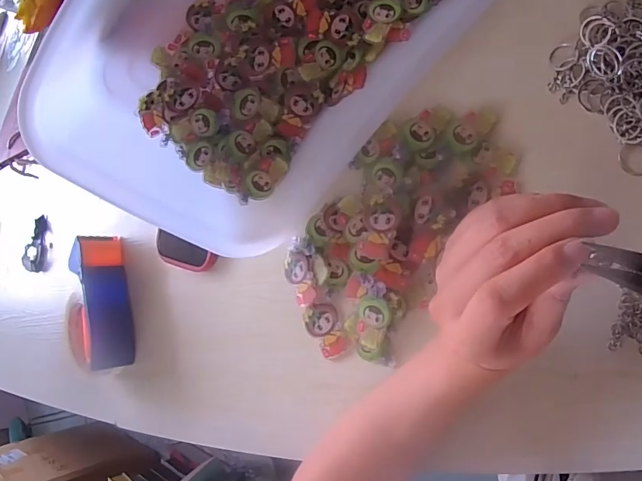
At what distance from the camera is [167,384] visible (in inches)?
19.45

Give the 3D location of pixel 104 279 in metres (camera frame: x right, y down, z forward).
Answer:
(-0.257, 0.038, 0.517)

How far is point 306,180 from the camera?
0.390 m

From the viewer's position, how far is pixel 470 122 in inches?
12.76

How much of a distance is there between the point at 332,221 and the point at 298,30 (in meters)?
0.155

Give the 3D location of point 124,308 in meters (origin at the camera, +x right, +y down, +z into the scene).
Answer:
(-0.236, 0.071, 0.525)

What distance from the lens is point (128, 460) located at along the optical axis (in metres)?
1.184

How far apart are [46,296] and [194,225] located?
47.9 centimetres

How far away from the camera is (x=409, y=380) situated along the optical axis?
0.280 metres

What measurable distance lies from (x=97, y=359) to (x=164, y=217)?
25.2 cm

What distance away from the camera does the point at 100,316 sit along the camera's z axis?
0.508 metres

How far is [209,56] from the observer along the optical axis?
361 millimetres

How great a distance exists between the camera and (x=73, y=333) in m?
0.545

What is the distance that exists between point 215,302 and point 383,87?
24.6 cm

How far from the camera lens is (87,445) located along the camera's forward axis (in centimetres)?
127.0

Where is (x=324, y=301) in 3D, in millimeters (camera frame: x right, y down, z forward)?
(2, 48, 380)
